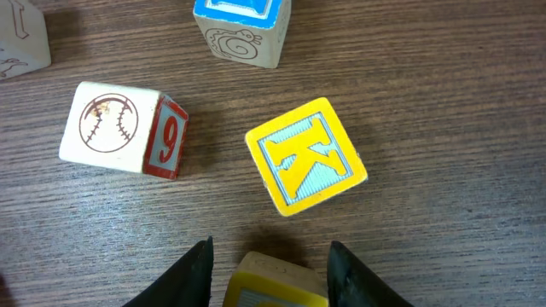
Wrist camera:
Operator: Compute the depth of the spot at column 93, row 119 in camera coordinates.
a) 15 centimetres
b) 9 centimetres
c) 4 centimetres
d) 6 centimetres
Robot: b
Operator: camera to the spot at column 99, row 177 distance pls
a) 24 centimetres
b) 6 centimetres
c) 12 centimetres
Robot: c
Operator: In this picture, how far from the camera is the spot at column 78, row 48?
a) 9 centimetres
b) 19 centimetres
c) 13 centimetres
Robot: c
Operator: how about the spot at column 272, row 78, is it farther than 30 centimetres from the camera
a) No
b) Yes
Robot: a
